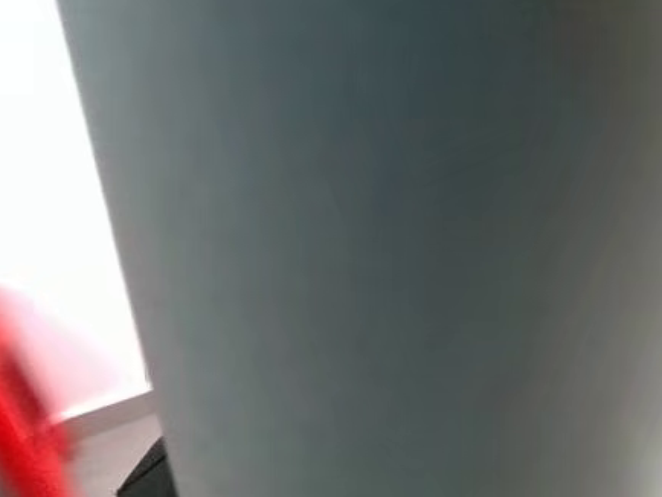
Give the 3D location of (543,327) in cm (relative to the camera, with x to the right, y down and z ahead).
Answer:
(1.4, 0.5, 4.2)

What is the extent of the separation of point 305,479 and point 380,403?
1.0 centimetres

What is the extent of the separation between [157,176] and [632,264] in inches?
1.28

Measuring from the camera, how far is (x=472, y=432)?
0.147ft

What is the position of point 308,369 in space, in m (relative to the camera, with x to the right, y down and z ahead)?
(-0.002, 0.009, 0.045)

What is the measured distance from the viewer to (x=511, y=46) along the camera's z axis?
3.5 centimetres

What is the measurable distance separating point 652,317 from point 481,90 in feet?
0.070

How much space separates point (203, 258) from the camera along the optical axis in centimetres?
4.3

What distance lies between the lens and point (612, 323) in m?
0.043

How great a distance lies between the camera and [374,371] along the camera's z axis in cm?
4.4

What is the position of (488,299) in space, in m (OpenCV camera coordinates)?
(0.010, 0.003, 0.041)

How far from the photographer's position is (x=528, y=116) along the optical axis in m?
0.036

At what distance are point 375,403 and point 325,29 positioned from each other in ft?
0.086

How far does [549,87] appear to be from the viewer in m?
0.035

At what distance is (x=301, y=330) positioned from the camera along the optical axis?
0.143ft

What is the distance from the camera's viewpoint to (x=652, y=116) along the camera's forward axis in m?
0.037
